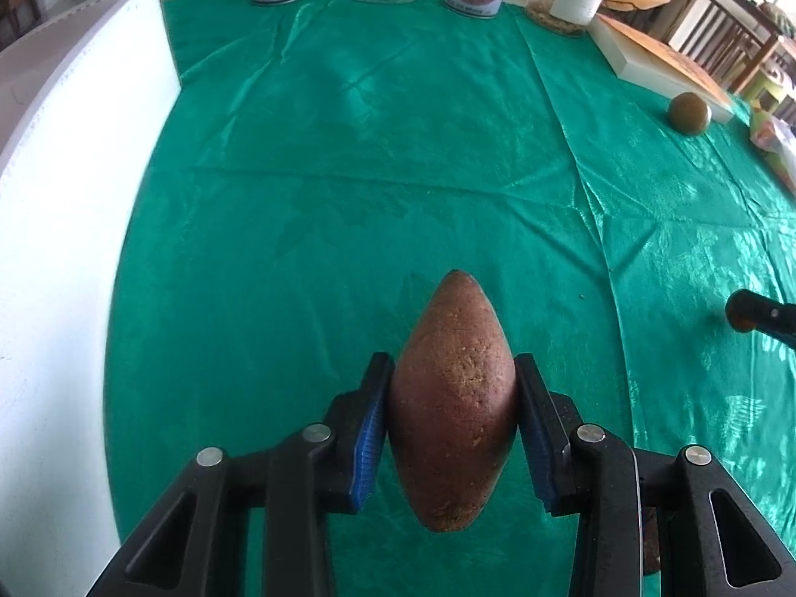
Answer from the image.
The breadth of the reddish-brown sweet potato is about 0.037 m.
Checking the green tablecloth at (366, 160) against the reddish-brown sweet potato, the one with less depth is the reddish-brown sweet potato.
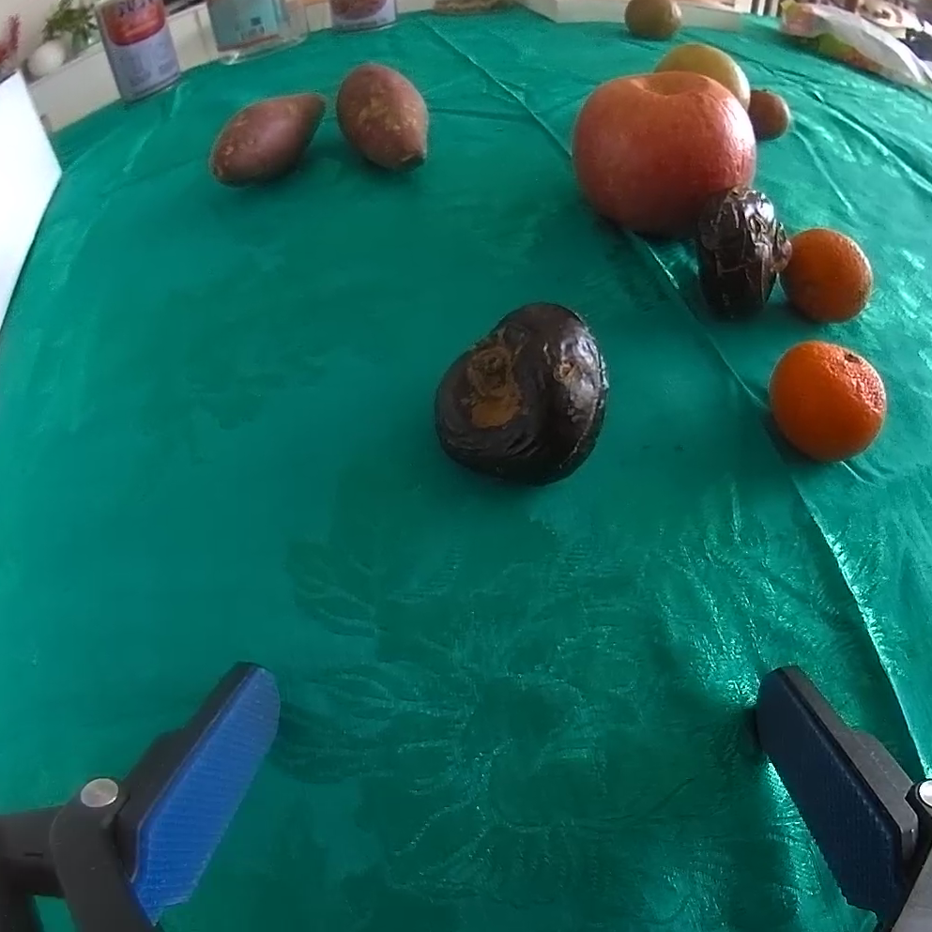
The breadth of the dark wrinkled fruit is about 0.042 m.
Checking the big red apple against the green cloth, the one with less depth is the green cloth.
